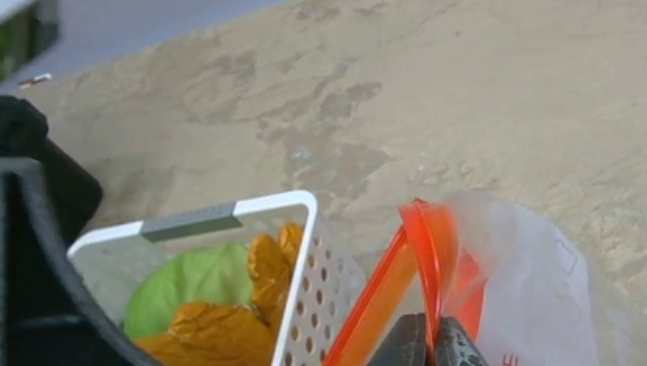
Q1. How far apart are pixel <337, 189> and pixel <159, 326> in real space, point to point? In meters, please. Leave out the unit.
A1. 0.180

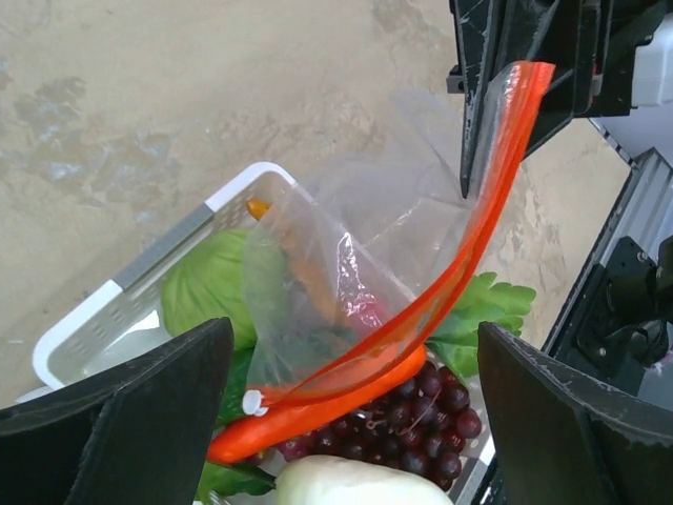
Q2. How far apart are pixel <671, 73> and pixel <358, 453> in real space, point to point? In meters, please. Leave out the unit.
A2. 0.344

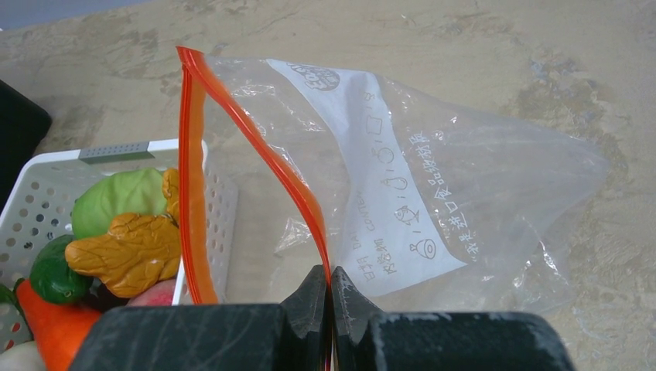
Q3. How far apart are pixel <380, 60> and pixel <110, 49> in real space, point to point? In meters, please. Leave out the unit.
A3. 0.441

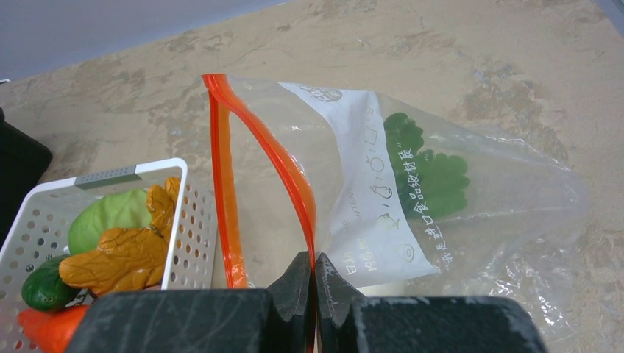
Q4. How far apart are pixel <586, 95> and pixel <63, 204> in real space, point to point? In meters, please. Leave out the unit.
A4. 0.603

